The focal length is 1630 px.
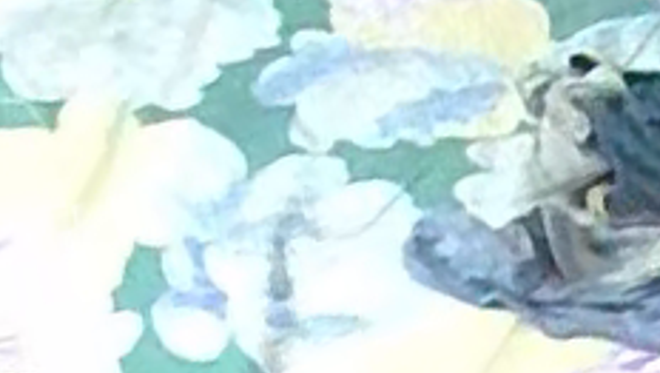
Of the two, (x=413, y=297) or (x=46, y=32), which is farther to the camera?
(x=46, y=32)

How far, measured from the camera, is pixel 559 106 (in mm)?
1130

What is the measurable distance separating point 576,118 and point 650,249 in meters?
0.111

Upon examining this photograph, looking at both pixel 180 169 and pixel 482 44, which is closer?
pixel 180 169

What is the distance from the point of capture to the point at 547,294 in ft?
3.307

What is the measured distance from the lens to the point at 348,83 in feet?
4.131

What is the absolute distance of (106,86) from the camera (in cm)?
123.1

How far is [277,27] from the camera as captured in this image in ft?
4.369

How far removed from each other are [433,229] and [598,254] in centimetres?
12.2

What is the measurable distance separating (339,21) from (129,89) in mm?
210

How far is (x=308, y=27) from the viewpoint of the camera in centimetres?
133.4

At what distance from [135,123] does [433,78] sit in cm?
23.6

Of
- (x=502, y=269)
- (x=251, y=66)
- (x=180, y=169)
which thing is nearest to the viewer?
(x=502, y=269)

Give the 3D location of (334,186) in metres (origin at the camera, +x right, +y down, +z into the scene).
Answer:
(0.003, 0.000, 1.158)

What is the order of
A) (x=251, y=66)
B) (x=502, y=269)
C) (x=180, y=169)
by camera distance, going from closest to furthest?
(x=502, y=269) < (x=180, y=169) < (x=251, y=66)

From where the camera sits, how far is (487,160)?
3.821ft

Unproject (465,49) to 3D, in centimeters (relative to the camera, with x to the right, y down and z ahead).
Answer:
(10.7, -10.8, 129.1)

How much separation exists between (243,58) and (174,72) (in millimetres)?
59

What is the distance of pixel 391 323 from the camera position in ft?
3.330

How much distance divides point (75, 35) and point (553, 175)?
17.12 inches

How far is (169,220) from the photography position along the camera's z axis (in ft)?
3.650

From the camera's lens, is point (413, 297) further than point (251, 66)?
No

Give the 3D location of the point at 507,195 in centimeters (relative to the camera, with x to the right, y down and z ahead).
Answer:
(12.2, 0.6, 112.4)
